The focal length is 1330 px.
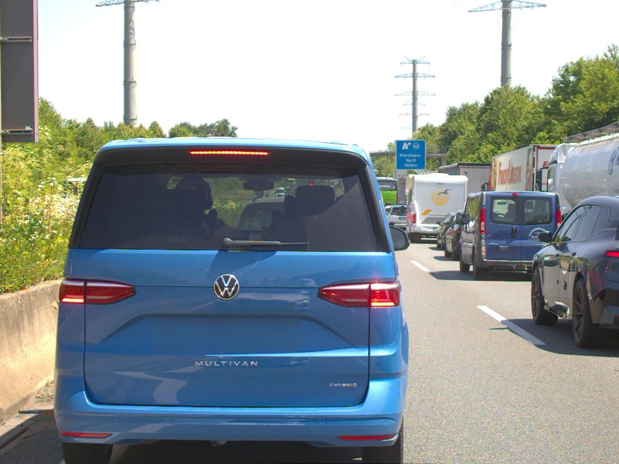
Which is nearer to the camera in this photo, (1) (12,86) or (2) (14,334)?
(2) (14,334)

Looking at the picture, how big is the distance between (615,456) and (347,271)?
2.57 meters

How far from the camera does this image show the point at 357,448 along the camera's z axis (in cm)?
666

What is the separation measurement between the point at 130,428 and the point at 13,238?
5.41 m

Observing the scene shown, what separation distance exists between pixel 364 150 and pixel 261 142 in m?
0.58

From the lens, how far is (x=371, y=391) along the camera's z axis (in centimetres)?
671

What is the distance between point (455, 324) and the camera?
17.3 metres

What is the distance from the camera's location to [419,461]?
7888 mm

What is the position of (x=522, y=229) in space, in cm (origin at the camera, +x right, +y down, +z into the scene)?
(455, -6, 2827)

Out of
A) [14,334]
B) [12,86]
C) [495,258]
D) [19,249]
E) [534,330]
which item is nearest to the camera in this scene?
[14,334]

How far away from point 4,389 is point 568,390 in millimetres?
4651

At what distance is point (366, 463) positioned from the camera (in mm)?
6643

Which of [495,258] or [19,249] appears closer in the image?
[19,249]

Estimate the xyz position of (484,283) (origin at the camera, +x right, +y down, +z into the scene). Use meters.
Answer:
(3.58, 1.04, 27.06)

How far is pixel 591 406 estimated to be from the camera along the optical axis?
10173mm

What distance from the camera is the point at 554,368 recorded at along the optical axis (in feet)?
41.4

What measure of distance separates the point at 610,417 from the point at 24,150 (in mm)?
7392

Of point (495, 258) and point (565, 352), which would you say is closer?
point (565, 352)

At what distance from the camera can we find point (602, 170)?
35.7m

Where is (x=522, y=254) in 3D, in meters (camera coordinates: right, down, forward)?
(4.52, 0.47, 28.11)

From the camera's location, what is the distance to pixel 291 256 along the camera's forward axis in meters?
6.67

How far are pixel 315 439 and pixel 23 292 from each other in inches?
194

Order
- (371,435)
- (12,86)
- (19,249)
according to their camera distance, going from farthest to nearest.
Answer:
(12,86)
(19,249)
(371,435)
